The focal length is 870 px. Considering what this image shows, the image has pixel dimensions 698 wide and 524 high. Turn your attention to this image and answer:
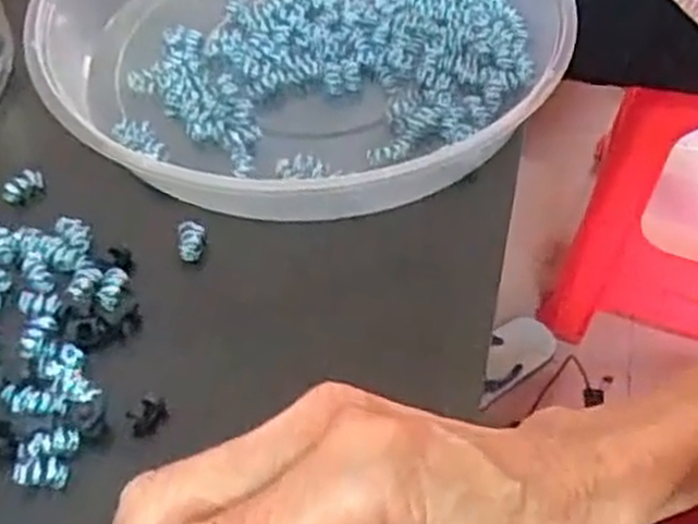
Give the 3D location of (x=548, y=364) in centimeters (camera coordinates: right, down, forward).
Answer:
(27.0, 13.8, 116.1)

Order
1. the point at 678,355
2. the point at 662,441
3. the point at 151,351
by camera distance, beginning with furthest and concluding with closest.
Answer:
the point at 678,355
the point at 151,351
the point at 662,441

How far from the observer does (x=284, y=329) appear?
0.375 m

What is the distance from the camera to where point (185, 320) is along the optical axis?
36.2 cm

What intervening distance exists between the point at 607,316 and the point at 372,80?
0.857 m

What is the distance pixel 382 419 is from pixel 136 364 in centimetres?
16.7

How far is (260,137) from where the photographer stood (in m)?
0.377

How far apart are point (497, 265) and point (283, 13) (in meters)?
0.163

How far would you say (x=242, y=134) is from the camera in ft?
1.233

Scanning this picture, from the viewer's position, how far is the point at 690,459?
25.0cm

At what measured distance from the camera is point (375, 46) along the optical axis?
409mm

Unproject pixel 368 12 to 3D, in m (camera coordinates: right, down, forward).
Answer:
(0.010, -0.124, 0.426)

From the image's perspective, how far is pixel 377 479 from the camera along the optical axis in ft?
0.676

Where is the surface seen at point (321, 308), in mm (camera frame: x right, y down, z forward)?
(-10, 19, 375)

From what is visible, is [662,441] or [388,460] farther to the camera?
[662,441]

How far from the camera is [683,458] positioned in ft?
0.815

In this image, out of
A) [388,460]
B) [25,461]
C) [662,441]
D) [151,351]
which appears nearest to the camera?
[388,460]

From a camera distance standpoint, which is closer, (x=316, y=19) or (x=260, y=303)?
(x=260, y=303)

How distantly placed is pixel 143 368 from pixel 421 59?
182 millimetres

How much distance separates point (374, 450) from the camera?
20.8cm

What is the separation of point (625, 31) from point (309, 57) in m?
0.447

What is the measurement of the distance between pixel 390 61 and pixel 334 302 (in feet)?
0.383

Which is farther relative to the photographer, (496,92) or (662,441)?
(496,92)
